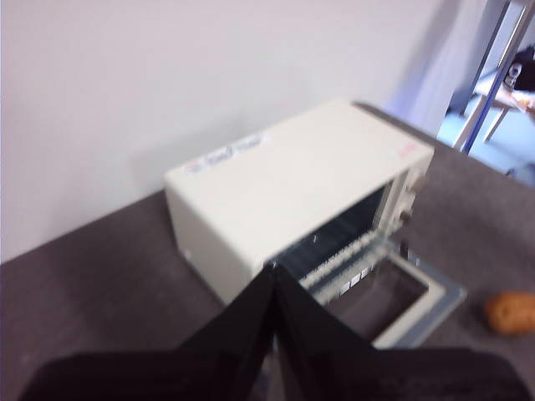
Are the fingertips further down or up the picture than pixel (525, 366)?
In the picture, the fingertips appear further up.
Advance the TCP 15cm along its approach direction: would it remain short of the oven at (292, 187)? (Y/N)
Y
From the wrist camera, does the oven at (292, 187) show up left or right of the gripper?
Right, judging by the image.
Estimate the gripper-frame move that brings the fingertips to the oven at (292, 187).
Go 2.5cm right, 9.0cm down and 37.9cm forward.
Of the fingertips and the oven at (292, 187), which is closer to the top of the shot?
The oven at (292, 187) is closer to the top edge than the fingertips.
